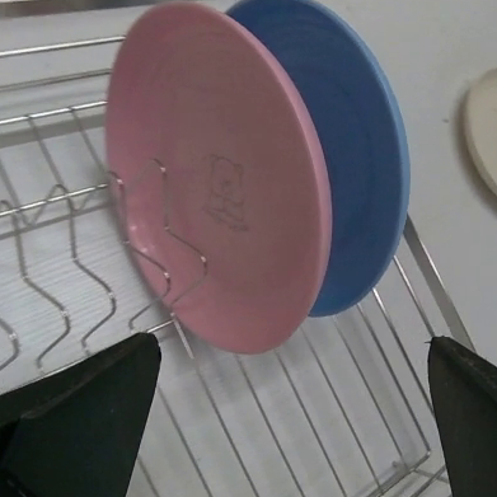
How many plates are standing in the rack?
Two plates.
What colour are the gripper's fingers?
The gripper's fingers are black.
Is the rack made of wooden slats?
No, it's made of metal wire.
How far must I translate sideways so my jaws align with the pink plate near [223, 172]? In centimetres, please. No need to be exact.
5 cm left
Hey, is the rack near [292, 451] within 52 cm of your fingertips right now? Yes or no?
yes
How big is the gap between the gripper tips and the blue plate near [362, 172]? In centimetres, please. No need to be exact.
16 cm
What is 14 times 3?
It's 42.
